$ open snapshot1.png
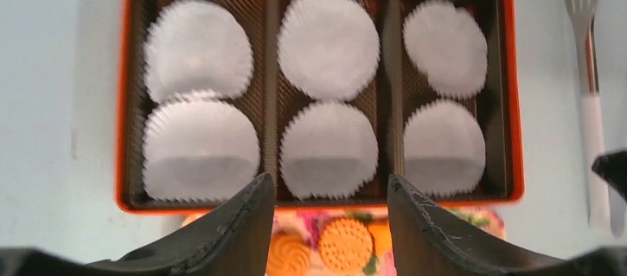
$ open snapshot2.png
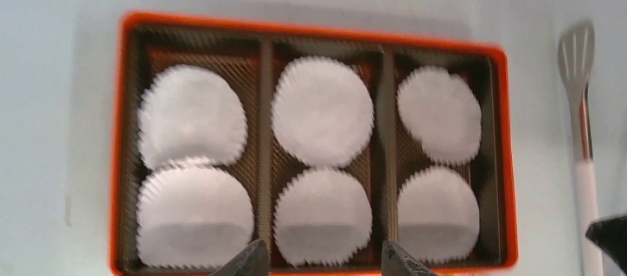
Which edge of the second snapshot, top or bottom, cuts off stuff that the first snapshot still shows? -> Bottom
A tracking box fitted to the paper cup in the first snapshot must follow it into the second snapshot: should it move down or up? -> Down
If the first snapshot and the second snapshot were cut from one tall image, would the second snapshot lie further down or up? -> Up
